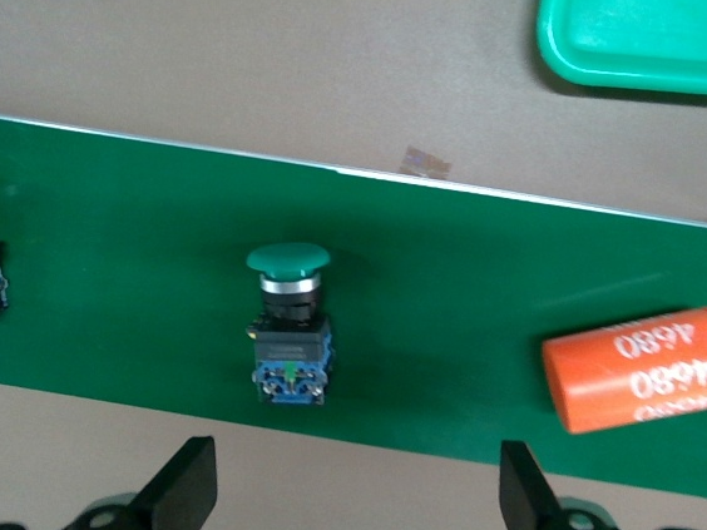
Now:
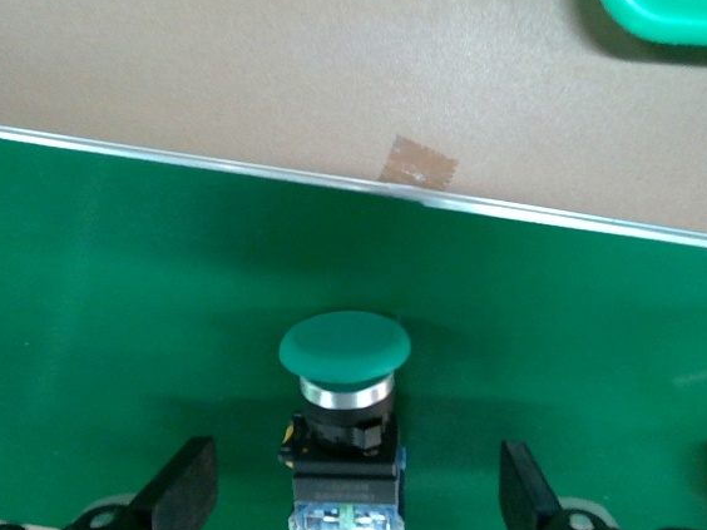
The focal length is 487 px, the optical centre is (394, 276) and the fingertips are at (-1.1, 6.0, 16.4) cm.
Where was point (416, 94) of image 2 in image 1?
[422, 118]
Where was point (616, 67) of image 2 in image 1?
[560, 100]
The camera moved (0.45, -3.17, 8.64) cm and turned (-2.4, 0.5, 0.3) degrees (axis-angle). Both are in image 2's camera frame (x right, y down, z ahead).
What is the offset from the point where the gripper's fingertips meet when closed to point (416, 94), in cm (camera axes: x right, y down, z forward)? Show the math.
Same point in image 1: (422, 118)
Lens distortion: small
Corrected for the turn = (422, 118) rotated by (2.4, -0.5, -0.3) degrees = (417, 95)
Parallax in x = 417 - 416 = 1 px, too small to triangulate
Depth by eye ≈ 20.4 cm
Right of the camera = (x - centre x) × depth / focal length = (416 - 394) × 20.4 / 487 = 0.9 cm
Down from the camera = (y - centre y) × depth / focal length = (94 - 276) × 20.4 / 487 = -7.6 cm
Offset = (right, down, depth) - fingertips = (0.9, -7.6, 20.4) - (-1.1, 6.0, 16.4) = (2.0, -13.6, 4.0) cm
Between the fingers? no
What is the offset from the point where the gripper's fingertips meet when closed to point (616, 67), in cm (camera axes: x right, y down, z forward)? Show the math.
Same point in image 1: (560, 100)
Lens distortion: small
Corrected for the turn = (560, 100) rotated by (2.4, -0.5, -0.3) degrees = (557, 76)
Parallax in x = 557 - 616 = -59 px
Pixels from centre = 557 - 394 = 163 px
Depth = (focal length × move right - pixels from centre × move ahead) / parallax = (487 × 0.45 - 163 × 8.64) / (-59) = (219.15 - 1408.32) / (-59) = -1189.17 / (-59) = 20.2 cm
Right of the camera ≈ 9.3 cm
Down from the camera ≈ -8.8 cm
Offset = (right, down, depth) - fingertips = (9.3, -8.8, 20.2) - (-1.1, 6.0, 16.4) = (10.4, -14.8, 3.8) cm
Between the fingers? no
